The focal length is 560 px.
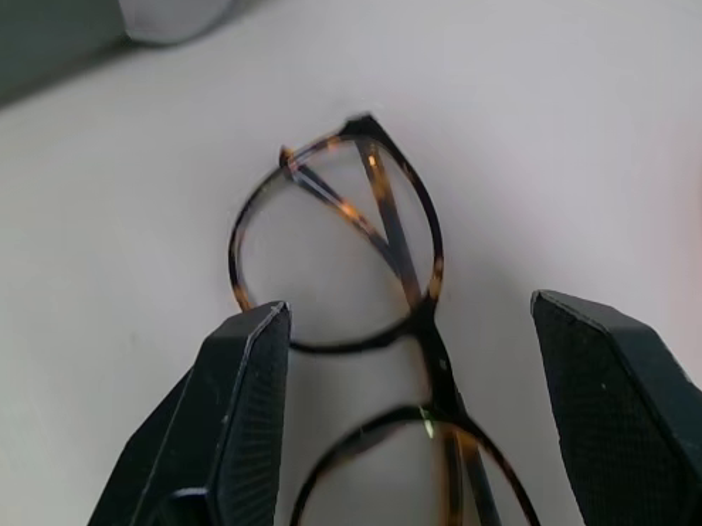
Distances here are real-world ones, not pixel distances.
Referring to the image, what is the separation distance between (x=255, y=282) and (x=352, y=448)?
4.4 centimetres

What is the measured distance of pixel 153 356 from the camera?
118mm

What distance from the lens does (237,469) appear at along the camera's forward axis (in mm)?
65

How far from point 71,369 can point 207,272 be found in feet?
0.115

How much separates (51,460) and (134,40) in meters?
0.109

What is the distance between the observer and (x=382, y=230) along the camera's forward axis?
147mm

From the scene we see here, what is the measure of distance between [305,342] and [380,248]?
3.3 centimetres

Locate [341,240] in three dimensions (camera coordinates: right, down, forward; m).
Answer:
(-0.003, -0.006, 0.142)

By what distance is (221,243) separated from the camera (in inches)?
5.27

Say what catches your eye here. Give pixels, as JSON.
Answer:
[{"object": "glasses", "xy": [437, 362]}]

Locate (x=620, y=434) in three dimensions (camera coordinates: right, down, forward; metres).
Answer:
(0.034, 0.021, 0.069)

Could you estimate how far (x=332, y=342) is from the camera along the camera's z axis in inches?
5.08

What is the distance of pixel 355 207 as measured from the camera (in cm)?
14.8

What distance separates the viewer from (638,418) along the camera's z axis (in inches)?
2.56

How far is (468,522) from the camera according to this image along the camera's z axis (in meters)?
0.117

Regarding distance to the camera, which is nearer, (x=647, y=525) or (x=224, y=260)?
(x=647, y=525)

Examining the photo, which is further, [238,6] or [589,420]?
[238,6]

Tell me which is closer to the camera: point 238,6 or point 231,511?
point 231,511
